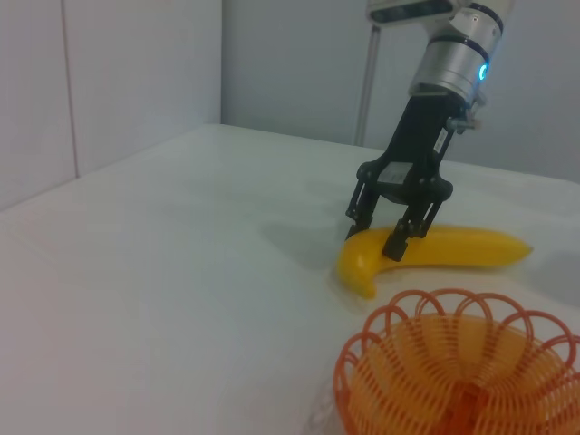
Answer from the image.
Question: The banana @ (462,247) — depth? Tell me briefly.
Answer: I'd estimate 472 millimetres.

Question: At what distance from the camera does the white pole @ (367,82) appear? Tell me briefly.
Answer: It's about 833 millimetres away.

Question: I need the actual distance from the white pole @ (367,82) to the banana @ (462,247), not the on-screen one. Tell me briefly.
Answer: Roughly 430 millimetres in a straight line.

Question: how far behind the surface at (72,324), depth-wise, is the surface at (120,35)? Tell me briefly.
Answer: It's 266 millimetres deeper.

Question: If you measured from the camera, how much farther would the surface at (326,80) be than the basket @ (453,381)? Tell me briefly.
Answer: The gap is 530 millimetres.

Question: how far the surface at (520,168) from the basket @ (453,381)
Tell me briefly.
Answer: Around 577 millimetres.

